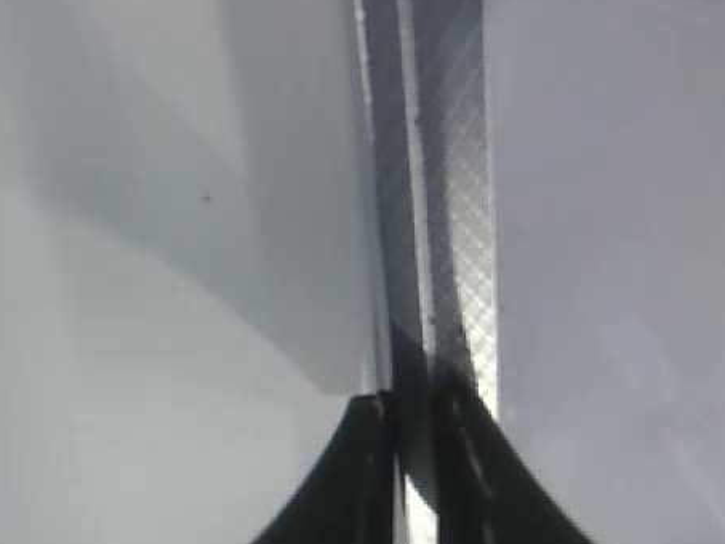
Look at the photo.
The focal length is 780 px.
Which lies at a shorter distance from the camera: the spot at pixel x=380, y=522 or the spot at pixel x=160, y=127?
Answer: The spot at pixel x=380, y=522
Measure the straight-line distance from the spot at pixel x=236, y=10 to the spot at pixel x=42, y=244. No need to be exact.
Answer: ~5 cm
What is the depth value of the spot at pixel x=63, y=154? No need to be exact.
Answer: ~12 cm
From the camera, how far is the spot at pixel x=135, y=202? No need to be exact.
Answer: ~13 cm
Which is further off, the spot at pixel x=236, y=10 or the spot at pixel x=119, y=308?
Answer: The spot at pixel x=119, y=308
Give me the depth of the spot at pixel x=42, y=244. No need to be exact.
Answer: ~13 cm
Can you estimate how far the spot at pixel x=119, y=308 is from the spot at pixel x=135, y=202? No need to be exact.
Answer: ~2 cm
Tell me the distance between the spot at pixel x=160, y=127 and the spot at pixel x=380, y=522. No need to be exact.
Answer: ~7 cm
